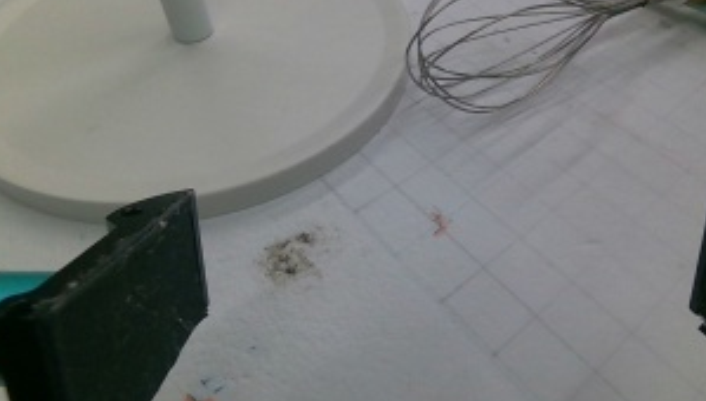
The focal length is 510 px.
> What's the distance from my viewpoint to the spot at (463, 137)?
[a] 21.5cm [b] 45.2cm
a
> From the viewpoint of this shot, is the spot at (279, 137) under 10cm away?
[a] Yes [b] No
b
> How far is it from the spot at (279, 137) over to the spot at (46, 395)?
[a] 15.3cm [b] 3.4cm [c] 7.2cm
a
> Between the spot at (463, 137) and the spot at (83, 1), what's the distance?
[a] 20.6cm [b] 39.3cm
a
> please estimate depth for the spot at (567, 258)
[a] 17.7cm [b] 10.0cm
a
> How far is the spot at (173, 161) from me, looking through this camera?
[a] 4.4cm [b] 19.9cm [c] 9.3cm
b
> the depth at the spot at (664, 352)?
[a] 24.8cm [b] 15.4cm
b
